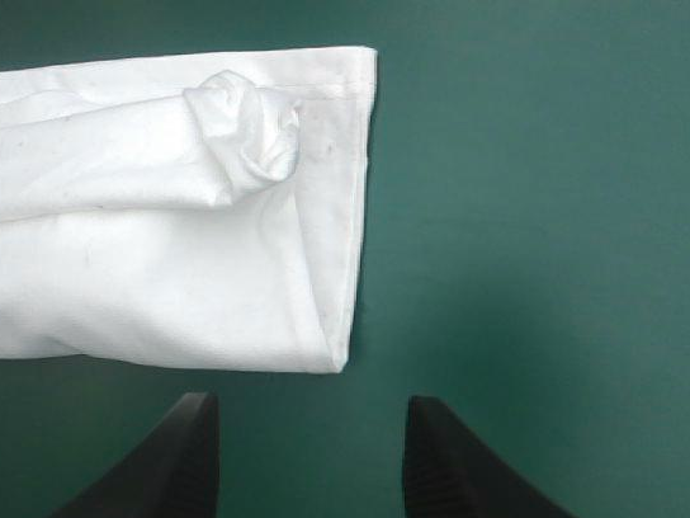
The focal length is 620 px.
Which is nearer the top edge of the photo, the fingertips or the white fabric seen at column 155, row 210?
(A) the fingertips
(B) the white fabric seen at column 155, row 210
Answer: (B)
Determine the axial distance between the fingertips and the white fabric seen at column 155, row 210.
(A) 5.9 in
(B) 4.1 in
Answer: (A)
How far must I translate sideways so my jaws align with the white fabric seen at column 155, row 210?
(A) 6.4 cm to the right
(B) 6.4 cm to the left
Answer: (B)
